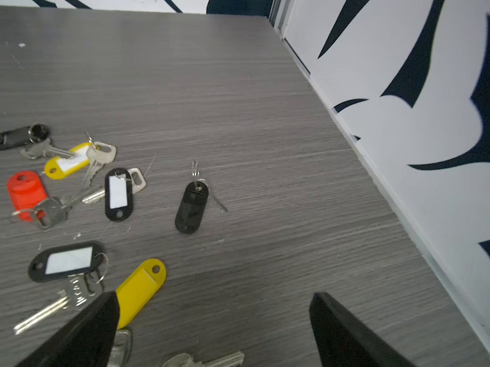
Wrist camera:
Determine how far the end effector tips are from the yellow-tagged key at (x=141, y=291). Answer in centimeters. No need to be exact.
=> Approx. 8 cm.
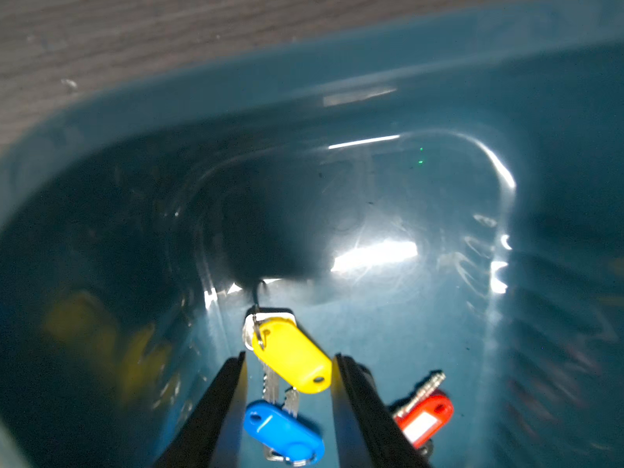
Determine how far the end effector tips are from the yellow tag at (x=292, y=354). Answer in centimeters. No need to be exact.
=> Approx. 2 cm.
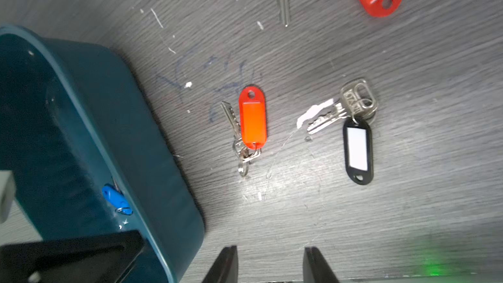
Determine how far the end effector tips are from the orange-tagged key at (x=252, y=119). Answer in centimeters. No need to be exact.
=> Approx. 11 cm.
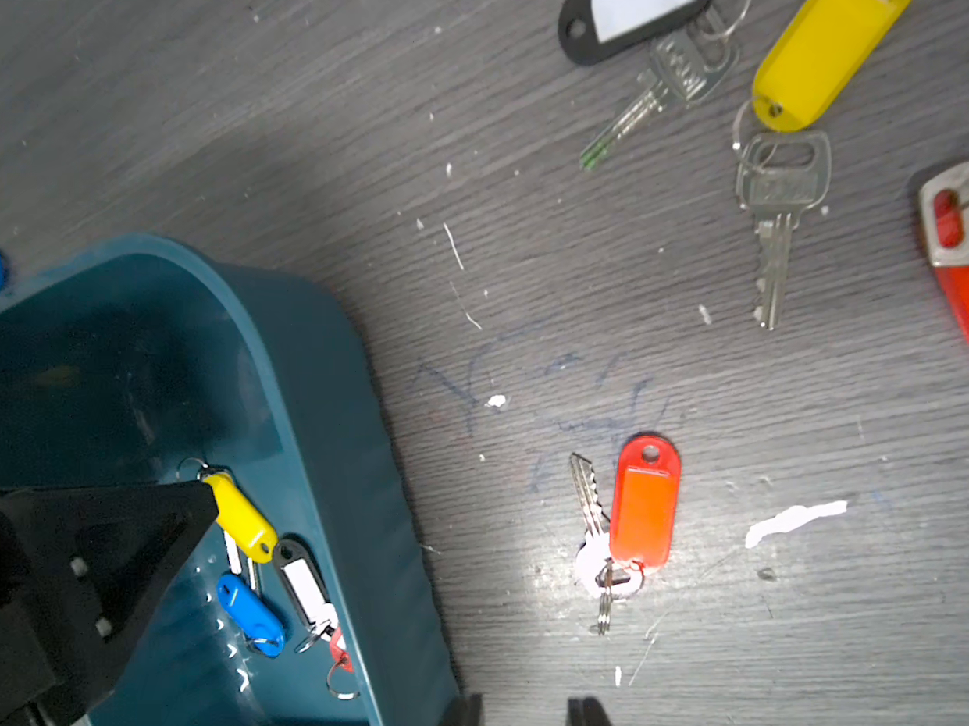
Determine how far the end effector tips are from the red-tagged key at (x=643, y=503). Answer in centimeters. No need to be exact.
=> Approx. 10 cm.
